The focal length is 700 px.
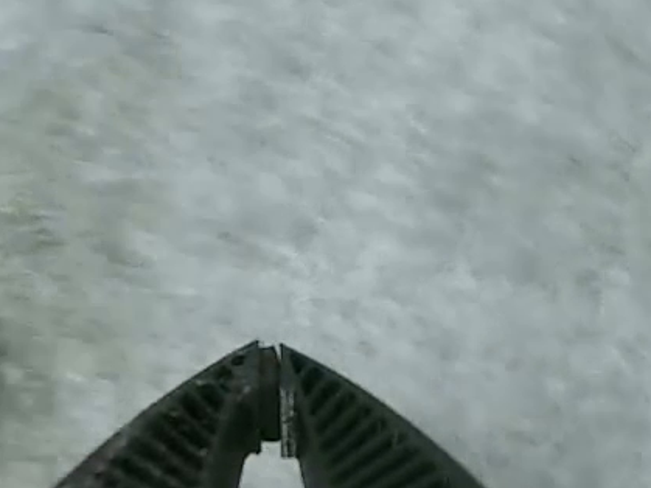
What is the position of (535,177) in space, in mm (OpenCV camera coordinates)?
(61, -19, 208)

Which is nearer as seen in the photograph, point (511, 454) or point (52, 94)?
point (52, 94)

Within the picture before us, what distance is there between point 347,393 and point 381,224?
93 millimetres

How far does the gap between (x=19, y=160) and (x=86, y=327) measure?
4.9 cm

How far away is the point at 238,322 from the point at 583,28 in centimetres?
12.9

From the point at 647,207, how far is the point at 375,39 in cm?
9.6

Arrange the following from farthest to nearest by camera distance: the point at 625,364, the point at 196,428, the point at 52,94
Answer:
1. the point at 625,364
2. the point at 52,94
3. the point at 196,428

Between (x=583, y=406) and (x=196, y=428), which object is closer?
(x=196, y=428)

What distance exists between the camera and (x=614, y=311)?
0.218m

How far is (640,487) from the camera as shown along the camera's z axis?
0.229m

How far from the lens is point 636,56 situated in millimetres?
206

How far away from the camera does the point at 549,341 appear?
0.711ft

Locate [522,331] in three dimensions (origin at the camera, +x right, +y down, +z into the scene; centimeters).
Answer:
(6.0, 2.7, 21.5)

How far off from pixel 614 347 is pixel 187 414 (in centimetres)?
15.7

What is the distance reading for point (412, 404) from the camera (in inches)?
8.46

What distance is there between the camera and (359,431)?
0.108 metres

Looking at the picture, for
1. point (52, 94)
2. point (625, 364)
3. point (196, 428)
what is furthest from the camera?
point (625, 364)

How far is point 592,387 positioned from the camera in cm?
22.1

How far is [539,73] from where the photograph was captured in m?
0.203

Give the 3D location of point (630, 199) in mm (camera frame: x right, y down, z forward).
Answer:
(91, -13, 212)

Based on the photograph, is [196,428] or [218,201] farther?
[218,201]

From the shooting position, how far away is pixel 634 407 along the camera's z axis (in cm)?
22.4

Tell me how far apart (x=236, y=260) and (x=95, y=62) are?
0.211ft
